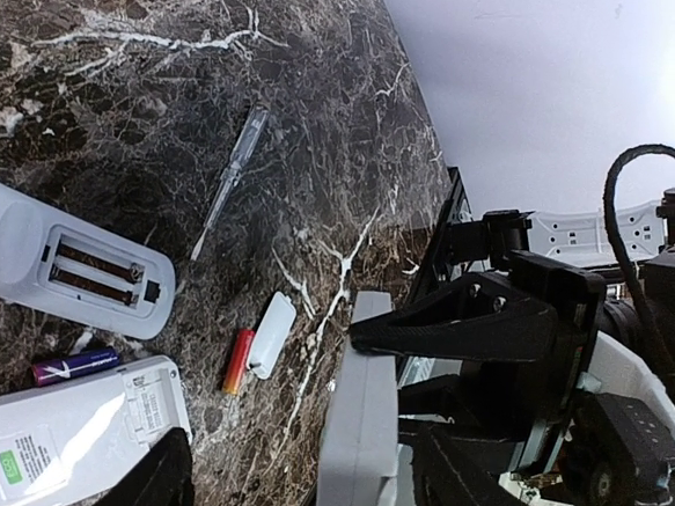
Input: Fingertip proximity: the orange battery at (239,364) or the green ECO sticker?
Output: the green ECO sticker
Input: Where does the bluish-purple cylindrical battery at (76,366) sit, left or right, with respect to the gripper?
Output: left
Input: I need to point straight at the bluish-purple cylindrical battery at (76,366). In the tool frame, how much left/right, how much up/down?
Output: 10.2 centimetres to the left and 3.0 centimetres down
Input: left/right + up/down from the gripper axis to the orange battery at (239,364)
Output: 3.7 centimetres to the left and 8.0 centimetres down
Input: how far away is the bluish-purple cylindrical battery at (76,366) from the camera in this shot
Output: about 15.5 centimetres
